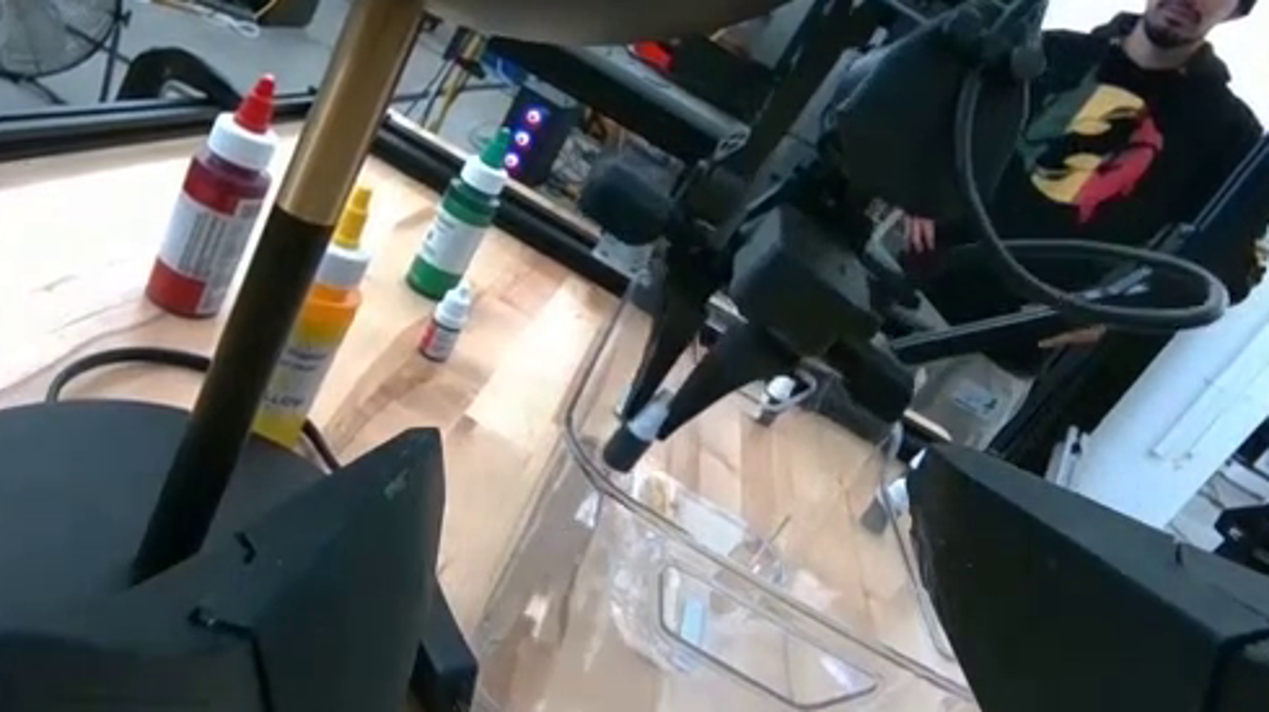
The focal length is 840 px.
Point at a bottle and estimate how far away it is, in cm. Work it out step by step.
Pixel: (226, 182)
Edges: (179, 315), (266, 77)
Apparent span = √((266 − 179)² + (315 − 77)²) = 253 px
Actual span ≈ 12.6 cm
Distance = focal length × actual span / apparent span = 840 × 12.6 / 253 = 41.8 cm
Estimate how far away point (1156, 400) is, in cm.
256.1
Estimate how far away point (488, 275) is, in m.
0.663
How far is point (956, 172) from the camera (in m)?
0.298
